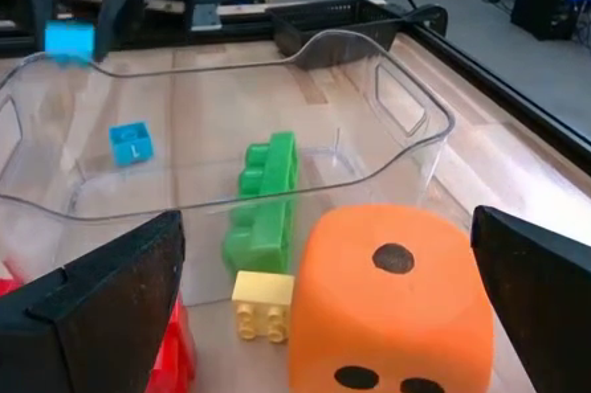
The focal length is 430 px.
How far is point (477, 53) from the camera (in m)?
2.779
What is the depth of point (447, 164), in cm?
38.3
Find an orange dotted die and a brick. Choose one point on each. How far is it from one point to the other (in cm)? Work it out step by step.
Orange dotted die: pixel (386, 289), depth: about 17.2 cm
Brick: pixel (69, 41), depth: about 31.4 cm
Difference across the image: about 24.5 cm
Depth difference = 31.4 - 17.2 = 14.2 cm
Distance = sqrt(difference across the image^2 + depth difference^2) = sqrt(24.5^2 + 14.2^2) = 28.3 cm
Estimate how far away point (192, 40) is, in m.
0.599
